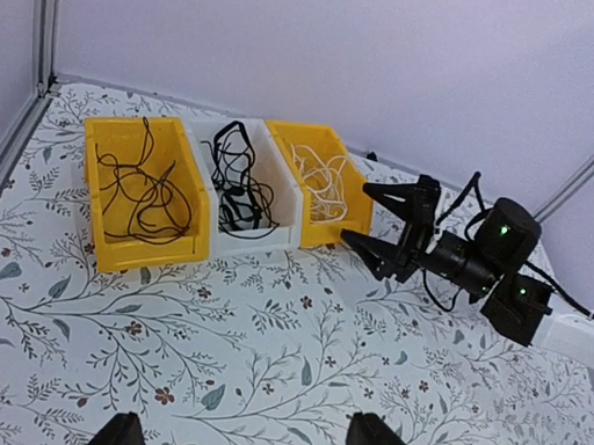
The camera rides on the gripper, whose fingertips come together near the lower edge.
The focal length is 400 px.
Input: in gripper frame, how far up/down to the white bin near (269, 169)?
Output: 5.6 cm down
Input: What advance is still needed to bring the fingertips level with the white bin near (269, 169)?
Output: 43.0 cm
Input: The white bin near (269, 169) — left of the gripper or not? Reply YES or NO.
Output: NO
